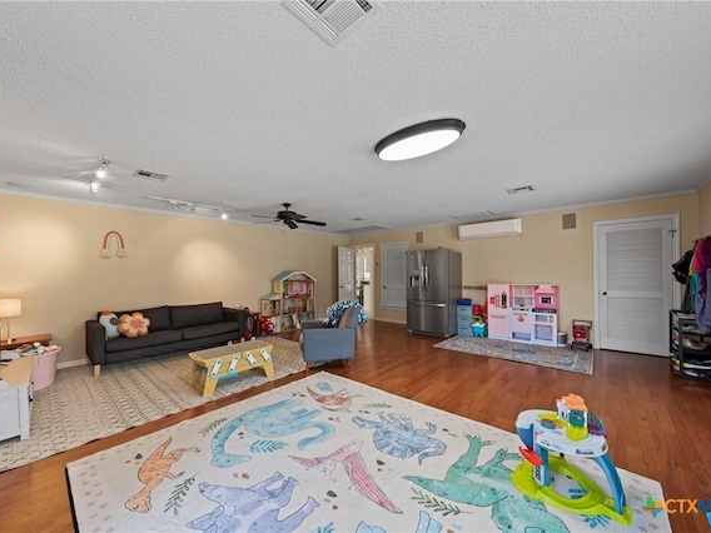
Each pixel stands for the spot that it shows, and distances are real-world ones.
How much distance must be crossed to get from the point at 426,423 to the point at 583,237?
4.69 meters

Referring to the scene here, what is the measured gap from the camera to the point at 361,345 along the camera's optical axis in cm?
553

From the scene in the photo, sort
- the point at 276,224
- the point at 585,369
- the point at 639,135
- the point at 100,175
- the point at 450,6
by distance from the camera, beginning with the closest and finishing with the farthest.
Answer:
1. the point at 450,6
2. the point at 639,135
3. the point at 100,175
4. the point at 585,369
5. the point at 276,224

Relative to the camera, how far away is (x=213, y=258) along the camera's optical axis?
19.5ft

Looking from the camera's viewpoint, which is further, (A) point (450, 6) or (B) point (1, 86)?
(B) point (1, 86)

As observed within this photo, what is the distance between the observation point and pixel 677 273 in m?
4.18

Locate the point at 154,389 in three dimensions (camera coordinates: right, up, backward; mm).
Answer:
(-2351, -1437, -3359)

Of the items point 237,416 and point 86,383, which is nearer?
point 237,416

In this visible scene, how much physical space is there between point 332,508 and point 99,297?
4956mm

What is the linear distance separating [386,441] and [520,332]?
14.2 feet

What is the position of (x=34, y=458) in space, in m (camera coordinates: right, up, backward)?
(-2.40, -1.43, -2.12)

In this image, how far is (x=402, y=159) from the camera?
9.18 ft

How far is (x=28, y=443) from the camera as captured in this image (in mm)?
2290

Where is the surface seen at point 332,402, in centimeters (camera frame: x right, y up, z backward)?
(-25, -143, -308)

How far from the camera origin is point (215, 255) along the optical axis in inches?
235

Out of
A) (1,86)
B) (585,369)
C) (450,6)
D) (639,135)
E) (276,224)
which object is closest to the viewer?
(450,6)

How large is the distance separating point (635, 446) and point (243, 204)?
17.5ft

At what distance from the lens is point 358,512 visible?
5.54 feet

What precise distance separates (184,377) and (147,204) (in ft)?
9.66

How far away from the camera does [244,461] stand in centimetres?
212

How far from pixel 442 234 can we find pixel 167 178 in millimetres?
5559

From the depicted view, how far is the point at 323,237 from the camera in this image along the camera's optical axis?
321 inches

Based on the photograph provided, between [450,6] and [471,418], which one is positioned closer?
[450,6]
